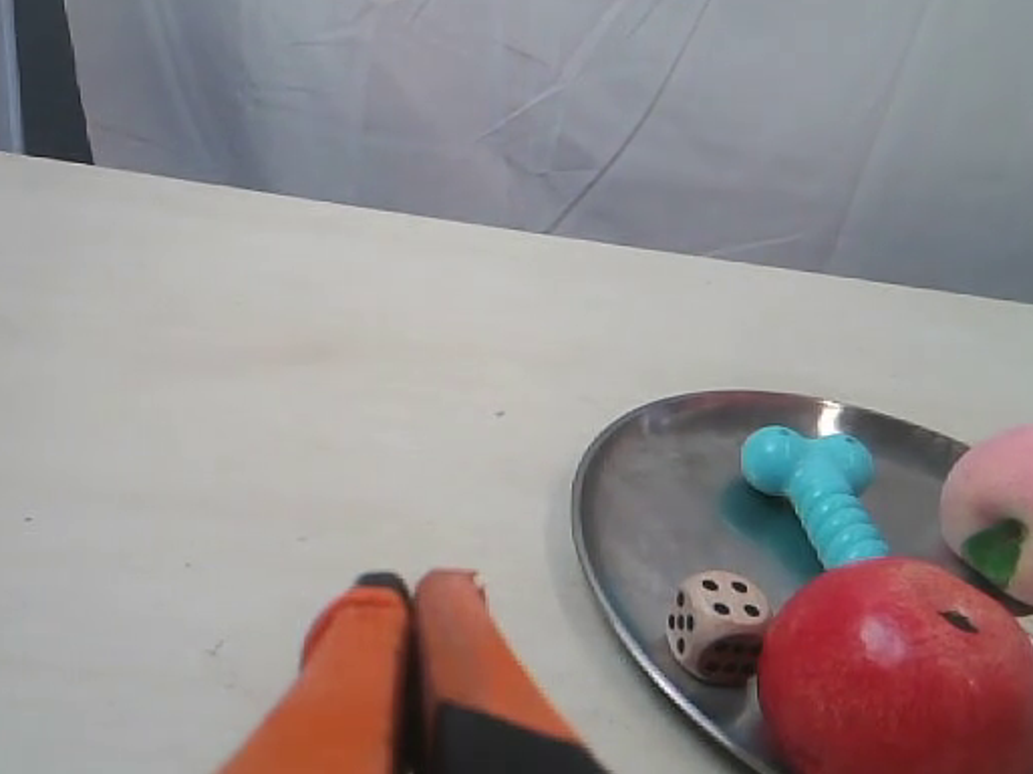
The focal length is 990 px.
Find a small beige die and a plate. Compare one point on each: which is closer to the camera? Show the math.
Small beige die: at (719, 613), depth ≈ 35.1 cm
Plate: at (665, 508), depth ≈ 44.7 cm
Comparison: 35.1 < 44.7
Closer: small beige die
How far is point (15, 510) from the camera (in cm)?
38.9
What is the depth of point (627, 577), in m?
0.403
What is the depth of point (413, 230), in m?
0.671
